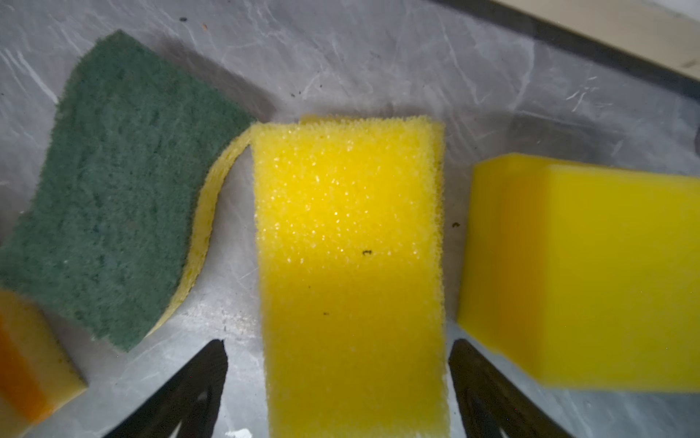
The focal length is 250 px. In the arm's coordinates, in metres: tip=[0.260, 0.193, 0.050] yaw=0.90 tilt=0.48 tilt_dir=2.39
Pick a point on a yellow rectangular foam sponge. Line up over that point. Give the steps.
Yellow rectangular foam sponge: at (348, 178)
Where the gripper would land: (339, 352)
Offset right in the image ≈ 0.004 m
Offset up in the image ≈ 0.063 m
Image right, in the arm's axes = (cos(yaw), sin(yaw)) = (cos(0.90), sin(0.90)) = (0.622, 0.783)
Image up, in the arm's axes = (-sin(yaw), cos(yaw)) = (-0.783, 0.622)
Move = offset right × image right + offset up × image up = 0.004 × (0.622, 0.783) + 0.063 × (-0.783, 0.622) = (-0.047, 0.042) m
Target = tip + move = (0.260, 0.193) + (-0.047, 0.042) = (0.213, 0.235) m
Length of the move = √((-0.047)² + 0.042²) = 0.063 m
Lined up before moving (within 0.02 m)? 0.063 ≥ 0.02, so no
